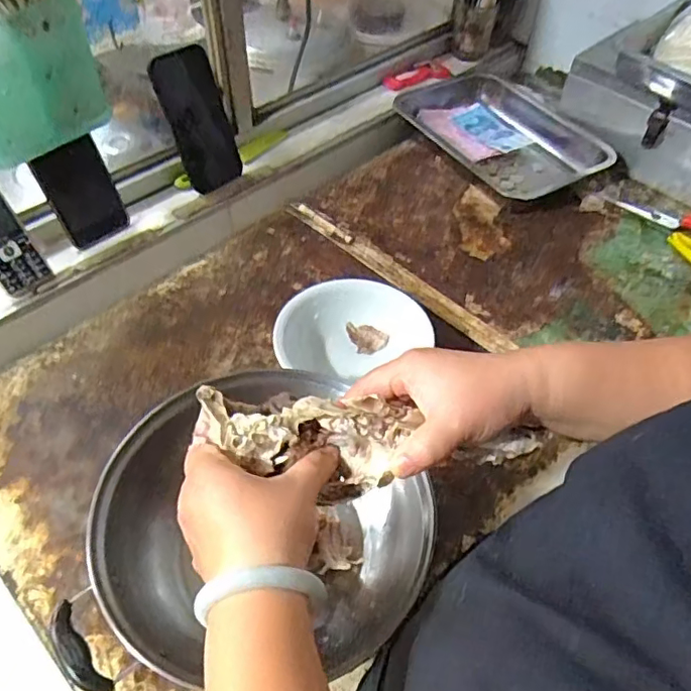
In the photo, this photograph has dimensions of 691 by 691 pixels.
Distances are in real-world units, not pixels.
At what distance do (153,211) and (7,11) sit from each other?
0.923ft

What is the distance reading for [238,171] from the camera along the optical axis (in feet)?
2.71

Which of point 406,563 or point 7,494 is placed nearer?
point 406,563

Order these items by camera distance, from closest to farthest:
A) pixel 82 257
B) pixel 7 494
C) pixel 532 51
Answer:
pixel 7 494
pixel 82 257
pixel 532 51

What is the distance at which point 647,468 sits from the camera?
26.1 centimetres

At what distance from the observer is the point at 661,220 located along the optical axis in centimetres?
84.1

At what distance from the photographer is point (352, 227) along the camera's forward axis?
809mm

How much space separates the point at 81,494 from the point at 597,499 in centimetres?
46.6

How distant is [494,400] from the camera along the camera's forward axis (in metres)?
0.36

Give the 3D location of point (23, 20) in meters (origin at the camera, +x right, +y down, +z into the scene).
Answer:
(-0.270, -0.270, 0.505)

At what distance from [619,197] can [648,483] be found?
0.72 m

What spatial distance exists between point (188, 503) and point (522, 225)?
0.66 meters

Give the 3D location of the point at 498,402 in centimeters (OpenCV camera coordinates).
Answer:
(9.8, 3.8, 36.5)

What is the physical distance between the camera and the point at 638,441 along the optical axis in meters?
0.29

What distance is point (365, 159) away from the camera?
3.087 ft

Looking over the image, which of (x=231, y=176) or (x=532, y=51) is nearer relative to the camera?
(x=231, y=176)

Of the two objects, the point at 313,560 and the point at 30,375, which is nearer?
the point at 313,560

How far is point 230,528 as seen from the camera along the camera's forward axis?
31.4 cm

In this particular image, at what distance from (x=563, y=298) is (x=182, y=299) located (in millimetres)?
476

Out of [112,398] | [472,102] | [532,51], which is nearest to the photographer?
[112,398]

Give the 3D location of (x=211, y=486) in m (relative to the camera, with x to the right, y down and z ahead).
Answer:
(-0.080, 0.084, 0.334)

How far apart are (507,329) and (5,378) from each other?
581 mm

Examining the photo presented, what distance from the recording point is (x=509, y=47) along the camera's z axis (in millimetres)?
1122
